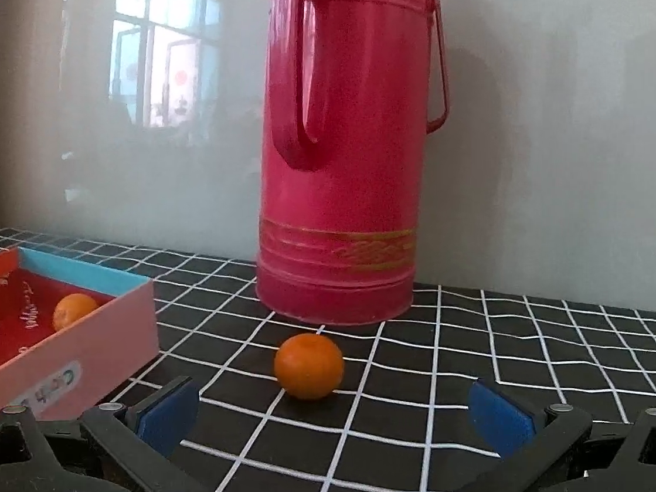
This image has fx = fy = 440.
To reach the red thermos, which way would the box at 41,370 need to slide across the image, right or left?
Right

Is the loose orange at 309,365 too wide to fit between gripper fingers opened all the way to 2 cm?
Yes

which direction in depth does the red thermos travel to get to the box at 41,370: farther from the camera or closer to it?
Closer

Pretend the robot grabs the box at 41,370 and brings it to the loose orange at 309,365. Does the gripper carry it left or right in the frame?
Right

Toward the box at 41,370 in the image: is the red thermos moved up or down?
Down

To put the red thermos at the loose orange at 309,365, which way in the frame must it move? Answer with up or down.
Down

